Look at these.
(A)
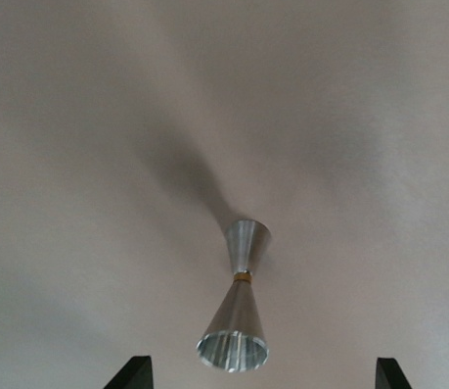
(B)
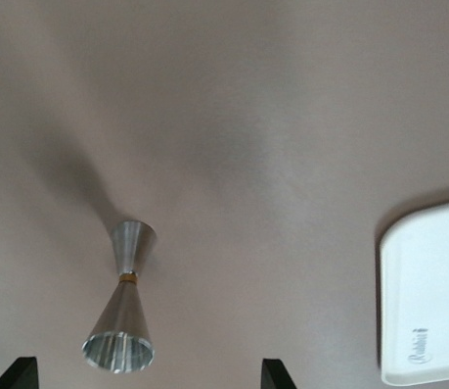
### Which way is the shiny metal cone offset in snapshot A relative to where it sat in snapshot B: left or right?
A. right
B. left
A.

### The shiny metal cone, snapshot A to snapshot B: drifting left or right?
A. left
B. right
A.

